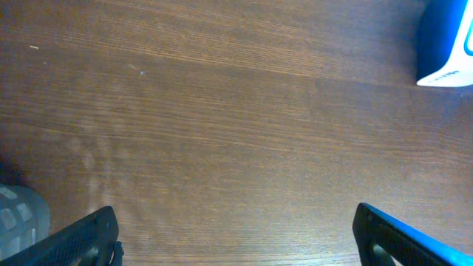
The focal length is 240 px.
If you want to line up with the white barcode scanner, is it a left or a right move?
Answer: The answer is right.
